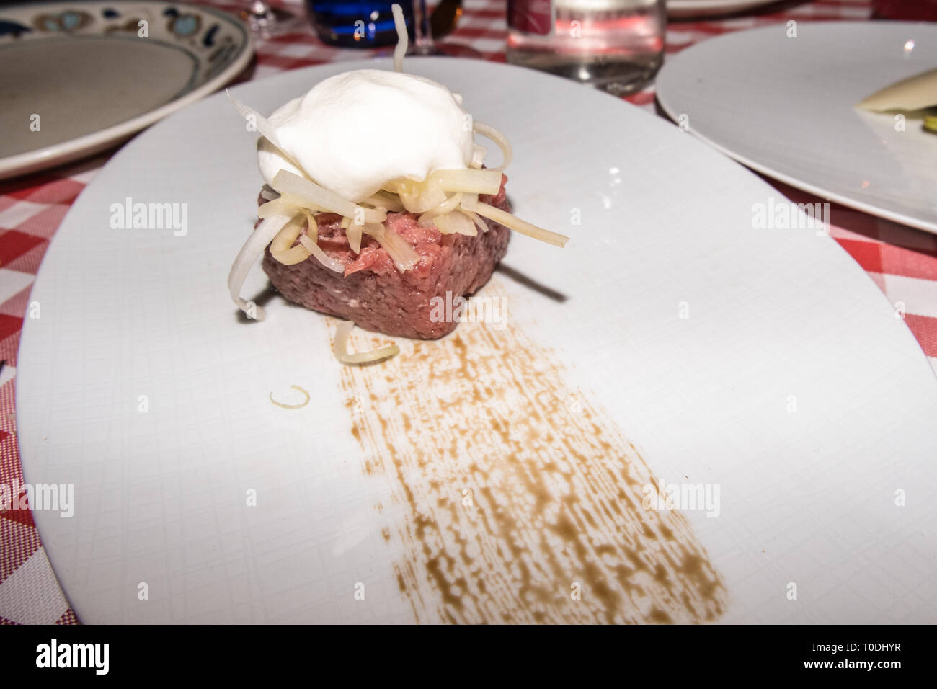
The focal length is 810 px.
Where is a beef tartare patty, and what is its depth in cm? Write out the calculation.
Position in the image: (385, 282)
Opposite edges: (277, 290), (503, 256)
Size in pixels = √((503 - 277)² + (290 - 256)²) = 229 px
Physical size ≈ 8.0 cm
Depth = focal length × physical size / size in pixels = 810 × 8.0 / 229 = 28.3 cm
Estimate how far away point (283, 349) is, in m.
0.283
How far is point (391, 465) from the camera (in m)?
0.248
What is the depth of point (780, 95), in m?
0.389
